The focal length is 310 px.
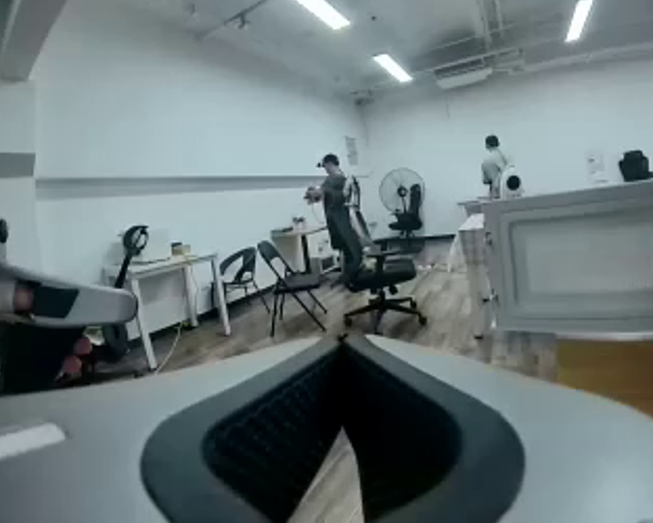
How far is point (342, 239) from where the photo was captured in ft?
8.147

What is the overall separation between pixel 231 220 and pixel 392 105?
12.083ft

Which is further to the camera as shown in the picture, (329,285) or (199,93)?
(329,285)

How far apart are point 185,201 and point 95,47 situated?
1649 mm

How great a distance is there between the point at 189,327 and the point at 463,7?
4.820m

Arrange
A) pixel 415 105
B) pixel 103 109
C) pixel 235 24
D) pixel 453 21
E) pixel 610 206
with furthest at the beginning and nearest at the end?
1. pixel 415 105
2. pixel 453 21
3. pixel 235 24
4. pixel 103 109
5. pixel 610 206

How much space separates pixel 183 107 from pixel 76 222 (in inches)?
58.44

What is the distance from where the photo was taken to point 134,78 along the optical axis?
2.337 metres

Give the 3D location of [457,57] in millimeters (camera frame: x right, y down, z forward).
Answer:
(2056, -3115, 3990)

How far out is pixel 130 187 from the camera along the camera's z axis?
8.201ft

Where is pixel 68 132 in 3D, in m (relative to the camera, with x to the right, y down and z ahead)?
(-2.072, -0.893, 1.989)

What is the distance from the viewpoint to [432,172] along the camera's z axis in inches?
197.73

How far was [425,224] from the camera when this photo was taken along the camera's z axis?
5251mm

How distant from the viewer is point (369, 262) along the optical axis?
2.534m

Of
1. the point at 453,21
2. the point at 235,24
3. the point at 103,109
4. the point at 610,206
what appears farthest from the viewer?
the point at 453,21

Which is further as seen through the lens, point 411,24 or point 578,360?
point 411,24

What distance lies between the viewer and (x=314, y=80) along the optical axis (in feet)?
14.163

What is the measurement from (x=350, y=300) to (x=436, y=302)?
84.0cm

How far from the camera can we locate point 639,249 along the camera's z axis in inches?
14.21

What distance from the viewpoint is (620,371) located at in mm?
356

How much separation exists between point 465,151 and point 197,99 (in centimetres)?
408.2

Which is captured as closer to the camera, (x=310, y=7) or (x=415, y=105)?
(x=310, y=7)

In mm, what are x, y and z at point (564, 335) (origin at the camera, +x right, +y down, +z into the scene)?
(414, 152, 488)
